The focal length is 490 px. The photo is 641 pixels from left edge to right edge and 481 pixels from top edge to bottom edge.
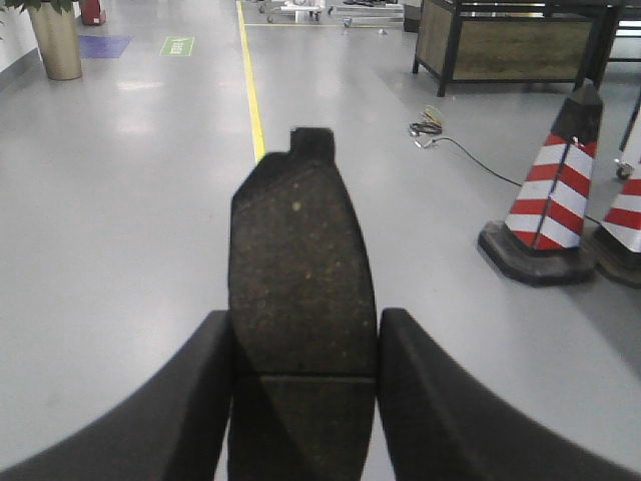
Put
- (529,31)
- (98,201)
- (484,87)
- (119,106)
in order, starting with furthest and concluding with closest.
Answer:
(484,87), (529,31), (119,106), (98,201)

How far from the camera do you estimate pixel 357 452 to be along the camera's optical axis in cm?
11.8

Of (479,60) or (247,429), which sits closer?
(247,429)

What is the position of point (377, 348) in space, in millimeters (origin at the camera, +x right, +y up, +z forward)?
(17, -31, 118)

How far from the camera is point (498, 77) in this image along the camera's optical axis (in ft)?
11.78

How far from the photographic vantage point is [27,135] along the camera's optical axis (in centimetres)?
274.2

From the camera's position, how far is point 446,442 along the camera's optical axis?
73 millimetres

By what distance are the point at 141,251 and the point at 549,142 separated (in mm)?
1505

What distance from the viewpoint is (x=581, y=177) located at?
5.496 ft

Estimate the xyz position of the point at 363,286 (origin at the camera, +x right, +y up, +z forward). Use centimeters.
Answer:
(1.3, -1.6, 11.9)

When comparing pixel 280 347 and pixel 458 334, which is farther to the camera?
pixel 458 334

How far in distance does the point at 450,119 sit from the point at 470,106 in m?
0.32

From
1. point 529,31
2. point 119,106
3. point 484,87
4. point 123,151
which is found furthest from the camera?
point 484,87

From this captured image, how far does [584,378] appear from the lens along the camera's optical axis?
1406 millimetres

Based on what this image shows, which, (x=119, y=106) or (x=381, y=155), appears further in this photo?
(x=119, y=106)

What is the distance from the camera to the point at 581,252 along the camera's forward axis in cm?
182.9

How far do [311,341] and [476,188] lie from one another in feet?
7.89

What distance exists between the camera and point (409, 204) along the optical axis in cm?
222.6

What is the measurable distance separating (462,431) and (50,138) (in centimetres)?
304.7

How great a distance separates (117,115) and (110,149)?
52.1 cm

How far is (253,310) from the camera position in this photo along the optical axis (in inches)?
4.61

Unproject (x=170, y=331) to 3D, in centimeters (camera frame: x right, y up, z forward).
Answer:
(-41.4, -33.9, 149.6)

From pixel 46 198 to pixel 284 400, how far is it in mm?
2342
